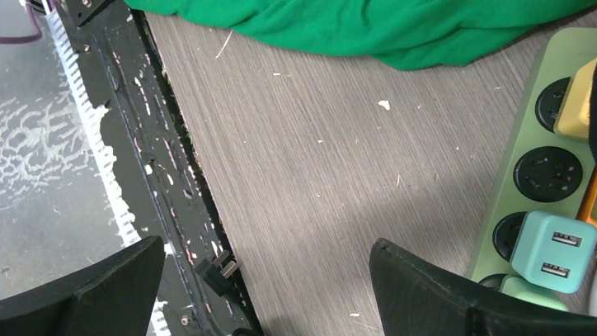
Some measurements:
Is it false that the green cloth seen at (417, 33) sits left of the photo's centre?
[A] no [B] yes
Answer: B
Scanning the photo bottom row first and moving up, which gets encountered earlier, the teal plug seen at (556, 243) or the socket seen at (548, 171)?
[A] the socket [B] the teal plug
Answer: B
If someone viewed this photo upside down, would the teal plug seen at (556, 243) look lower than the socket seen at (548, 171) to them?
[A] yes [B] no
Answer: B
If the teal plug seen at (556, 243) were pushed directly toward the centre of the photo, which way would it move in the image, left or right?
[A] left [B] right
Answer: A
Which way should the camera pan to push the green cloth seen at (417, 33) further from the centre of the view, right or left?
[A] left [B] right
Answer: A
